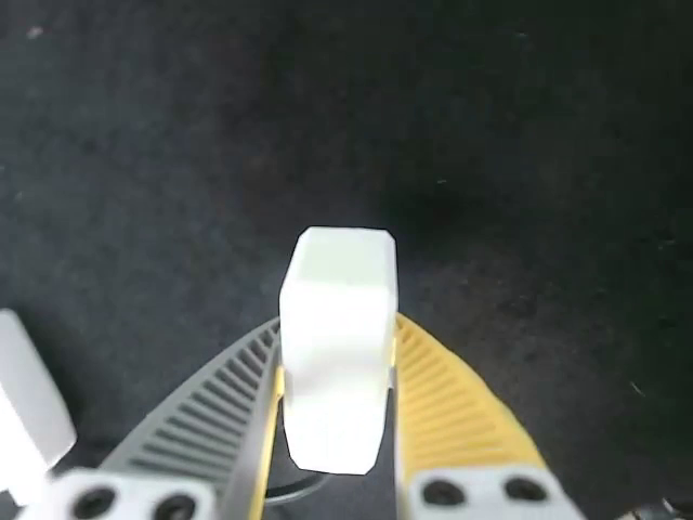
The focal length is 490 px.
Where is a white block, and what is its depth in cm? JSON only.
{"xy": [338, 298], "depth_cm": 9.5}
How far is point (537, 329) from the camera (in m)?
0.141
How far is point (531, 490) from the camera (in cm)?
7.5
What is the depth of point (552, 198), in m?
0.128
